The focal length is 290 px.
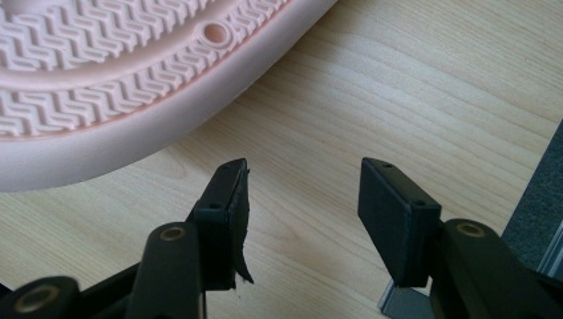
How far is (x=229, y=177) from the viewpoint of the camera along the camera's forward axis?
9.2cm

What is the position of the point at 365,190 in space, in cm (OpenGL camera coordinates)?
(3.0, -1.1, -10.3)

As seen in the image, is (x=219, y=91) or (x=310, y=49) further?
(x=310, y=49)

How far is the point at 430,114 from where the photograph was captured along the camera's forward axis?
173mm

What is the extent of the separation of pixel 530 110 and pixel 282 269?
0.572ft

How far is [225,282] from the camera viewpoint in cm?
7.5

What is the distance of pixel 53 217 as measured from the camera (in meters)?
0.184

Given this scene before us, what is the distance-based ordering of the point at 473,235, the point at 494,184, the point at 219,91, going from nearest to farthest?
the point at 473,235 < the point at 219,91 < the point at 494,184

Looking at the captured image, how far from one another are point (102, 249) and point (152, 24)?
150mm

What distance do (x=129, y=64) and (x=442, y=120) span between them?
0.545ft

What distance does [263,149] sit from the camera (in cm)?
17.8

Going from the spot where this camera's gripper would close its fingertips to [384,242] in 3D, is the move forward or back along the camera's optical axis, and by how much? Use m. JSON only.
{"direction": "back", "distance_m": 0.027}

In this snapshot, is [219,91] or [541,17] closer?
[219,91]

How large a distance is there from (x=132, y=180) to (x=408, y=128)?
0.174 meters

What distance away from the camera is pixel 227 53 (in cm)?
10.2

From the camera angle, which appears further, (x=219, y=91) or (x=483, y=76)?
(x=483, y=76)

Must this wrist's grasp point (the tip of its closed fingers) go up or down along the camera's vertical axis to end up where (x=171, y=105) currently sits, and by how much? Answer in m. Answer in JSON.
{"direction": "up", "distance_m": 0.024}

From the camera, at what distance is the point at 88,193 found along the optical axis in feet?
0.603

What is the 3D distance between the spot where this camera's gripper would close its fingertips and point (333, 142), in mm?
69

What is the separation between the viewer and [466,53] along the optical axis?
0.174 metres

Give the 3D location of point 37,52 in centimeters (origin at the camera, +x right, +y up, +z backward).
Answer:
(-7.2, 3.2, -8.5)

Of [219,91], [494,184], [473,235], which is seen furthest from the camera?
[494,184]

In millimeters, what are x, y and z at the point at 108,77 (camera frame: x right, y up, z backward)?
(-54, 25, -89)

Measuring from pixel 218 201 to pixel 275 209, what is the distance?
10.1cm

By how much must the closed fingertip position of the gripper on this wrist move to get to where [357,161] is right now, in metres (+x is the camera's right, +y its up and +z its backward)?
(0.037, 0.005, -0.062)

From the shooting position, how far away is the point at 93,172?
91 millimetres

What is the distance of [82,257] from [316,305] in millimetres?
149
